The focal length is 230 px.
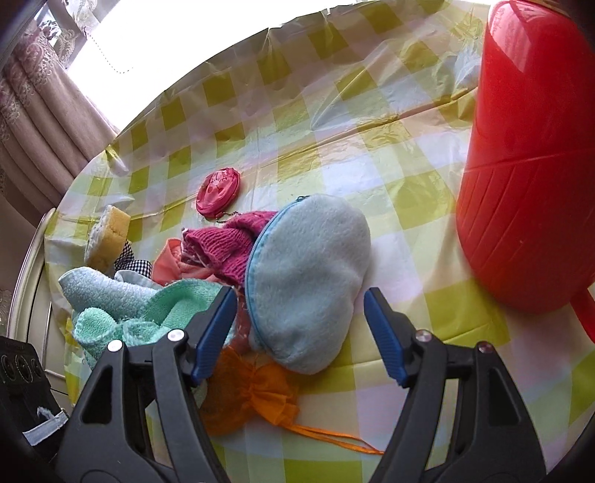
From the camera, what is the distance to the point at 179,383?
49 mm

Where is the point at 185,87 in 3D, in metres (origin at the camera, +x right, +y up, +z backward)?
(-0.224, 0.279, -0.336)

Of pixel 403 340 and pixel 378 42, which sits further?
pixel 378 42

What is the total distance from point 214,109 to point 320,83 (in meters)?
0.194

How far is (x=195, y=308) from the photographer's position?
0.119 meters

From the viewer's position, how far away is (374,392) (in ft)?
0.371

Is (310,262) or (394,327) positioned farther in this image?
(310,262)

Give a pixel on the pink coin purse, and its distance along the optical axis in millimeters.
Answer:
[219, 191], 277 millimeters

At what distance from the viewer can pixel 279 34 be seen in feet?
0.919

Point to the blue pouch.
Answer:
[309,282]

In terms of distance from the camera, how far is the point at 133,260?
190 mm

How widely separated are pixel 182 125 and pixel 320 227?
38.9 centimetres

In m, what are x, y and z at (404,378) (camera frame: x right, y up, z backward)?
(0.035, -0.050, -0.060)

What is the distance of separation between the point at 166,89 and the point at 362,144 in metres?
0.416

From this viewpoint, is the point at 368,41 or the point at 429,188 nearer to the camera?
the point at 429,188

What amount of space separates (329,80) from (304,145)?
0.132 m

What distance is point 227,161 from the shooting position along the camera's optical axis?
0.341 meters

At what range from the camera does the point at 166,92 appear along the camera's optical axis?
34.3 centimetres

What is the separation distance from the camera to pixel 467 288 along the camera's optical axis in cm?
12.3
